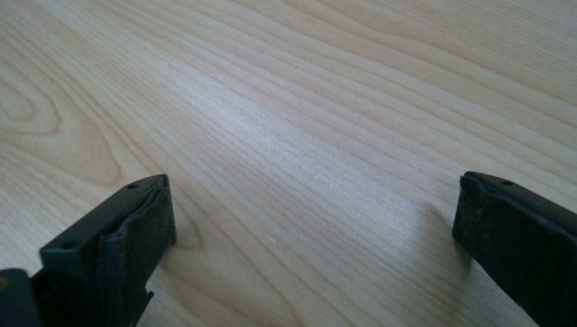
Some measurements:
I want to know how far the point at 524,53 is from the camera. (in mm)
=> 135 mm.
What's the as-the-crow-flies distance from the point at 242,66 to the point at 524,53 (mm)?
=> 129 mm.
Determine whether the point at 264,124 is positioned at a distance of less than 50 mm from the camera.
=> No.
Please report the distance between the lens and the point at 242,66. (in mm)
=> 130 mm.
What's the depth to the point at 25,89 (mm)?
=> 125 mm.
What's the as-the-crow-flies distance from the point at 395,74 to the point at 467,195 (mm)?
=> 68 mm.
What distance is the point at 395,74 from the camera at (mm)?
=> 129 mm.
The point at 467,195 vs the point at 23,109: is the first one nearer the camera?
=> Yes.
